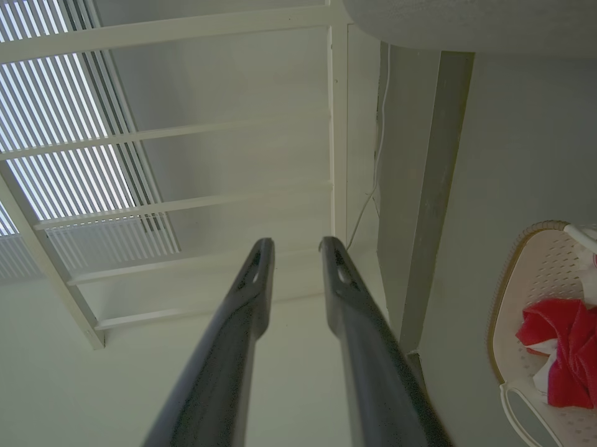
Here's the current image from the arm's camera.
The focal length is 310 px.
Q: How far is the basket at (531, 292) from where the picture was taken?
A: approx. 42.0cm
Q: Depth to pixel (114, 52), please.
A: approx. 71.6cm
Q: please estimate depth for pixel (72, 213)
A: approx. 84.1cm
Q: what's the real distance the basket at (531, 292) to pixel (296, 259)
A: approx. 75.3cm
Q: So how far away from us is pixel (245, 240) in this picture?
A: approx. 110.9cm
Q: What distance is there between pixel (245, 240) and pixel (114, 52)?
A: approx. 67.4cm
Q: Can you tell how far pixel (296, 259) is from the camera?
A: approx. 110.0cm
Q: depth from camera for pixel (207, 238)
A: approx. 108.7cm
